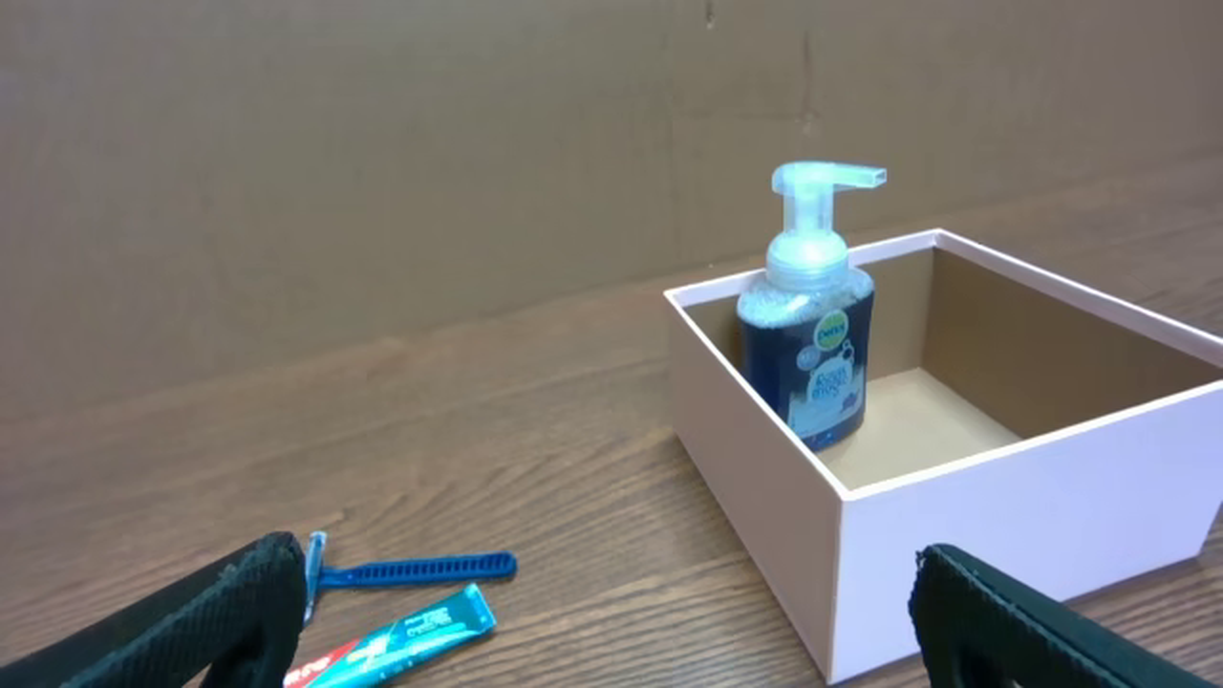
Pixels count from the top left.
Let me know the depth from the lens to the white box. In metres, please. 0.295 metres.
